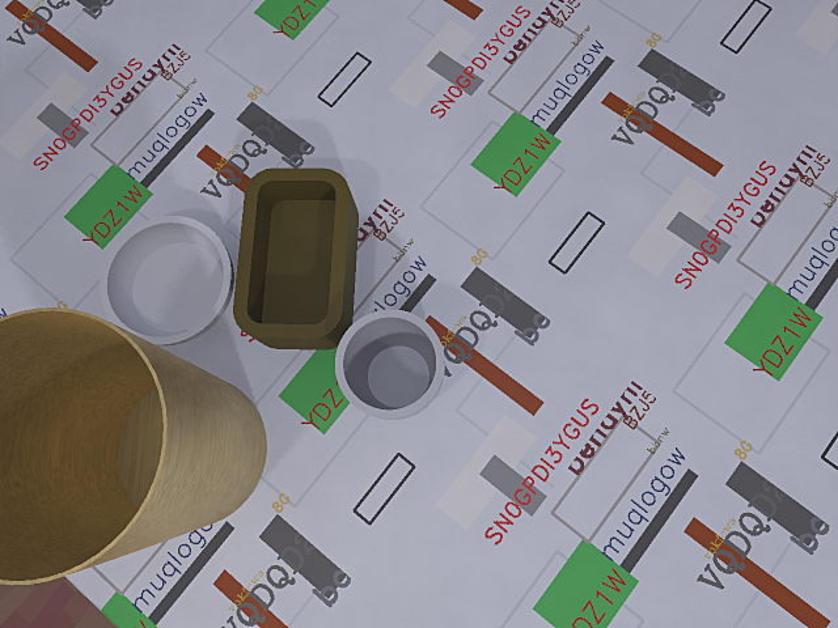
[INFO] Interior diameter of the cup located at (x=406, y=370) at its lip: 4 cm
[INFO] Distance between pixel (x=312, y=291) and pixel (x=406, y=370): 7 cm
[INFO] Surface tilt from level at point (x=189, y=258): 0 degrees
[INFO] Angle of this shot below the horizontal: 77 degrees
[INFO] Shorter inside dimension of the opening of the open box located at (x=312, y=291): 4 cm
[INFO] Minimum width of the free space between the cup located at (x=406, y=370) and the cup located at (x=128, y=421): 5 cm
